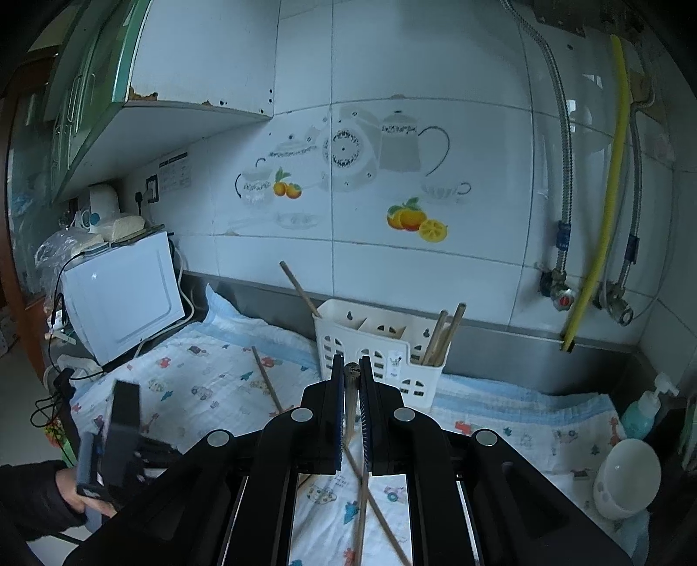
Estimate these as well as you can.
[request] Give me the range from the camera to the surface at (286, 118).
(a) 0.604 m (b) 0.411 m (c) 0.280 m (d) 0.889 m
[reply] b
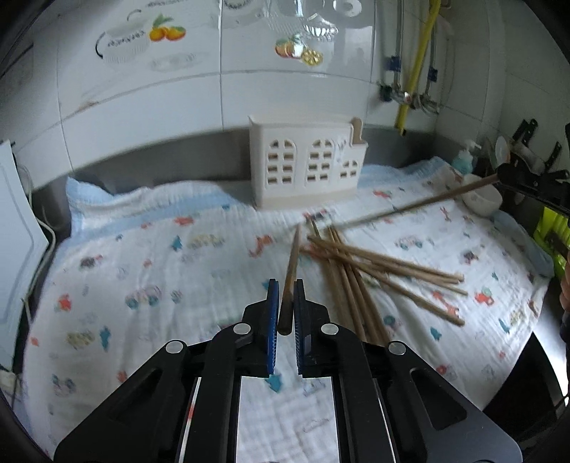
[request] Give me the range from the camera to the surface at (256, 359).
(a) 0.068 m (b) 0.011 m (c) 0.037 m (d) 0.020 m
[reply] a
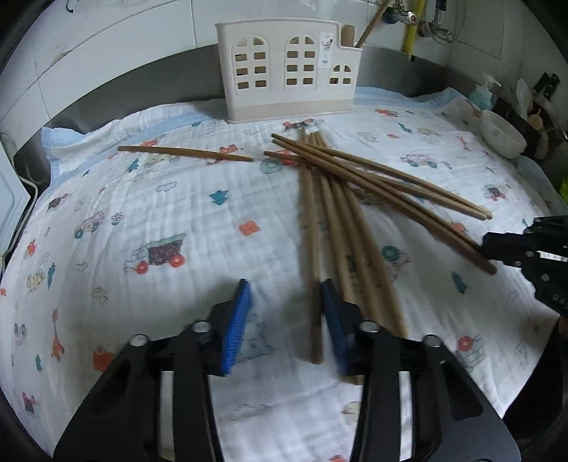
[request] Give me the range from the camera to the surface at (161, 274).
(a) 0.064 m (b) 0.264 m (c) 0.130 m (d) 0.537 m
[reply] c
